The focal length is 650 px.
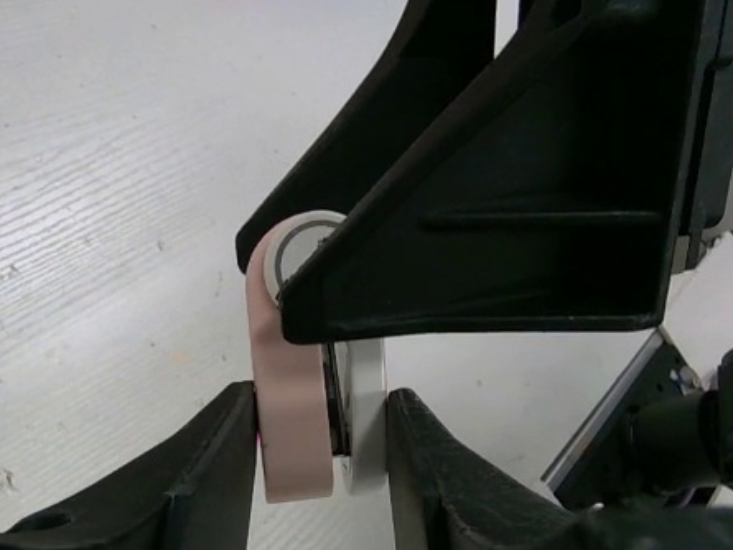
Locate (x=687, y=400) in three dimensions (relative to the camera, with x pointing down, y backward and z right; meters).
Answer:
(0.083, -0.420, 0.210)

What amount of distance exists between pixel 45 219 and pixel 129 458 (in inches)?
4.50

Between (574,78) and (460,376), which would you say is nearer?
(574,78)

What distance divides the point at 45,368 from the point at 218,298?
0.09m

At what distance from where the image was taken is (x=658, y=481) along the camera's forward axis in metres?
0.42

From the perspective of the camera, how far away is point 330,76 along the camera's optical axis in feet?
1.38

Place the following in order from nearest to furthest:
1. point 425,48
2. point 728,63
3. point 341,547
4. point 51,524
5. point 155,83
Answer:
1. point 51,524
2. point 728,63
3. point 425,48
4. point 341,547
5. point 155,83

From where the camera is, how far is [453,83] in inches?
6.94

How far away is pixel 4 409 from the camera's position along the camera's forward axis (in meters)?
0.25

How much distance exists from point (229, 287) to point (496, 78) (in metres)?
0.23

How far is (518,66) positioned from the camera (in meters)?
0.12

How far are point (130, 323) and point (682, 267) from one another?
233 millimetres

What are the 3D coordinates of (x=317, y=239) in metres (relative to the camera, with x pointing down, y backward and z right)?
(-0.007, -0.140, -0.011)

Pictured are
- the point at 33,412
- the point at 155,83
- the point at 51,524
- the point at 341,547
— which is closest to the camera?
the point at 51,524

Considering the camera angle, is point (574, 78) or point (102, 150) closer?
point (574, 78)

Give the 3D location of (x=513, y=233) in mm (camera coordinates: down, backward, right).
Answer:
(-8, -134, 30)

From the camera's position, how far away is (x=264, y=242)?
0.14 metres

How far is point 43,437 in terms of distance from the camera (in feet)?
0.84

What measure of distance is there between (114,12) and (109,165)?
9.2 cm

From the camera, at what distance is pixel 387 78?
0.558 feet

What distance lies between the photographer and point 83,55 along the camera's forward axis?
12.97 inches

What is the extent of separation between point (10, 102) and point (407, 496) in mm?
288

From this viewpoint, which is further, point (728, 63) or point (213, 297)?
point (213, 297)
